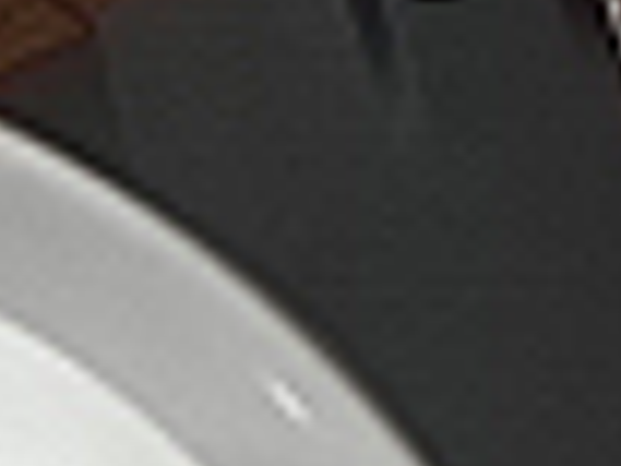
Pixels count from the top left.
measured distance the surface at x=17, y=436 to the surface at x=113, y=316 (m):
0.03
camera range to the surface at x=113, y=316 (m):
0.14
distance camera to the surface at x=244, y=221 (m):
0.48
